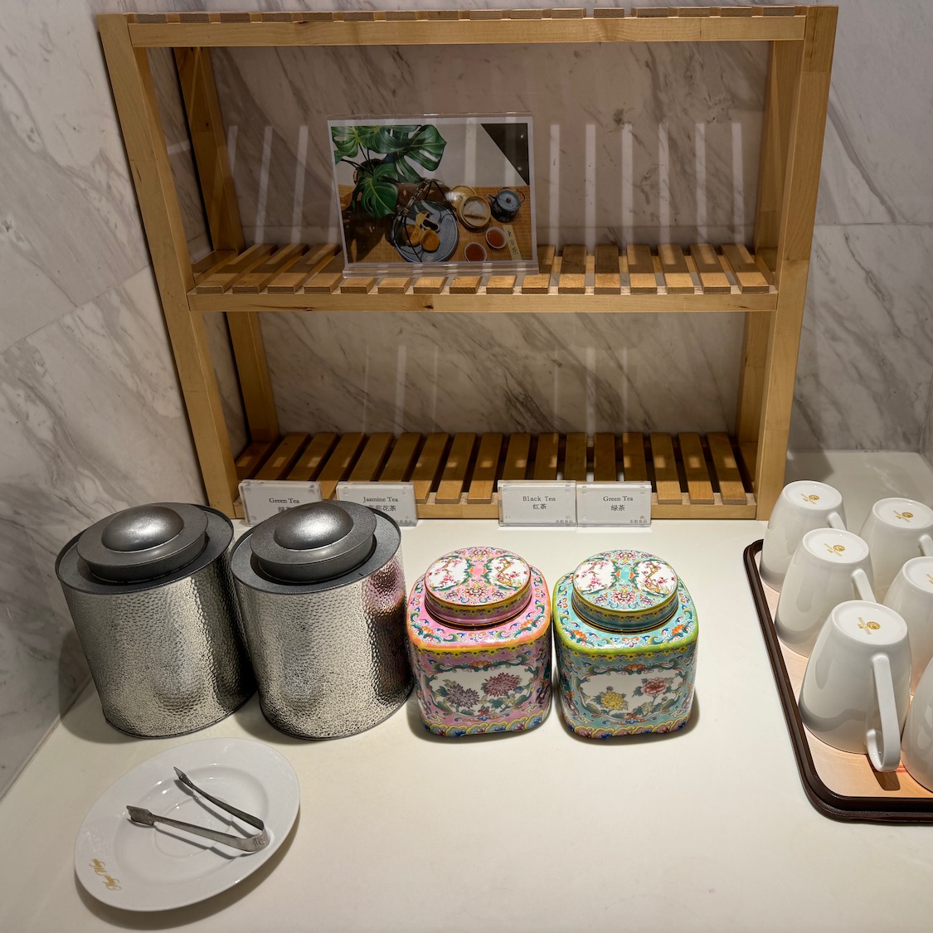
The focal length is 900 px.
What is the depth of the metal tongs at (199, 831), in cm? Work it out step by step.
Opposite edges: (127, 806), (269, 842)
Physical span ≈ 13.7 cm
Span in pixels = √((269 − 127)² + (842 − 806)²) = 146 px
Depth = focal length × physical span / span in pixels = 900 × 13.7 / 146 = 84.5 cm
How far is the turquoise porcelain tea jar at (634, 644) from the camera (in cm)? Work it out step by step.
Opposite edges: (624, 550), (624, 735)
Physical span ≈ 19.0 cm
Span in pixels = 735 − 550 = 185 px
Depth = focal length × physical span / span in pixels = 900 × 19.0 / 185 = 92.4 cm
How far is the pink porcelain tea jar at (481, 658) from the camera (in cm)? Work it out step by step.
Opposite edges: (476, 547), (476, 735)
Physical span ≈ 19.4 cm
Span in pixels = 735 − 547 = 188 px
Depth = focal length × physical span / span in pixels = 900 × 19.4 / 188 = 92.9 cm
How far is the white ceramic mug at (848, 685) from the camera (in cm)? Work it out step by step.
Opposite edges: (869, 601), (846, 751)
Physical span ≈ 15.0 cm
Span in pixels = √((869 − 846)² + (751 − 601)²) = 152 px
Depth = focal length × physical span / span in pixels = 900 × 15.0 / 152 = 88.8 cm
